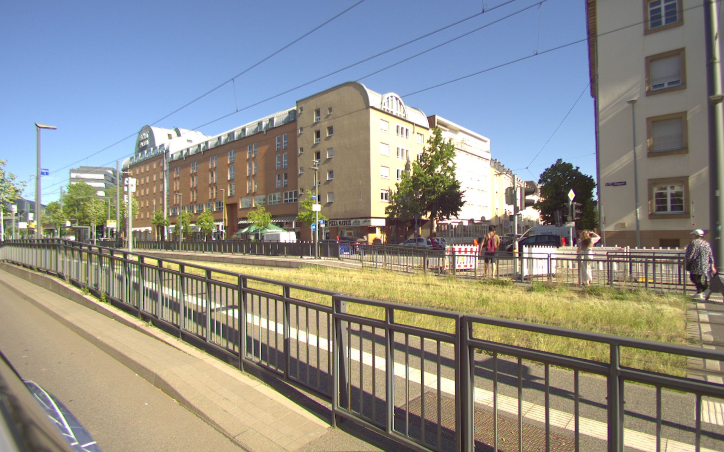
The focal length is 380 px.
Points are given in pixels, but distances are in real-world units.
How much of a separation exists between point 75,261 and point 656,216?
24292mm

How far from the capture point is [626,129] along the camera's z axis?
20.2m

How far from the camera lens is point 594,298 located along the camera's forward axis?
8465 millimetres

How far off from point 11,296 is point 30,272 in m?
1.85

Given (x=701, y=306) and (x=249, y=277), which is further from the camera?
(x=249, y=277)

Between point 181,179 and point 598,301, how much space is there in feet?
268

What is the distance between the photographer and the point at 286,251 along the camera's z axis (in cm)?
2119

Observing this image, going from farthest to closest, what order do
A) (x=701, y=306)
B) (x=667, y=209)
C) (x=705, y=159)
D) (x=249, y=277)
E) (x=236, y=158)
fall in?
1. (x=236, y=158)
2. (x=667, y=209)
3. (x=705, y=159)
4. (x=249, y=277)
5. (x=701, y=306)

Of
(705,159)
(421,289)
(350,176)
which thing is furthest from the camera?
(350,176)

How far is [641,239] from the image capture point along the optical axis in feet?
64.7

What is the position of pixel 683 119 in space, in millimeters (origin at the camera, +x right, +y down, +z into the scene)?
(16297, -5086, 18745)

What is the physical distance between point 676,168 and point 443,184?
2405 cm

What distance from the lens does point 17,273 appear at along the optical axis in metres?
12.8

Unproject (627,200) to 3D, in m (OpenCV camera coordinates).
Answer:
(14.54, -1.27, 20.16)

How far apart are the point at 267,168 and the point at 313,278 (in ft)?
153

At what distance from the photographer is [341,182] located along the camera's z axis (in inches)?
1803

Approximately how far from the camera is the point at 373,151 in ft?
142

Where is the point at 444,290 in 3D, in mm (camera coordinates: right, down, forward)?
(2385, 1727, 10174)

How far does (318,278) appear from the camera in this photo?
13.3m

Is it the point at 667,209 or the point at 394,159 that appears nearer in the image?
the point at 667,209

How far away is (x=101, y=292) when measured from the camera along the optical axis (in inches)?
273

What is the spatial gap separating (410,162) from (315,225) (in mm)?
17110

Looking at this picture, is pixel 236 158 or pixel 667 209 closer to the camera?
pixel 667 209
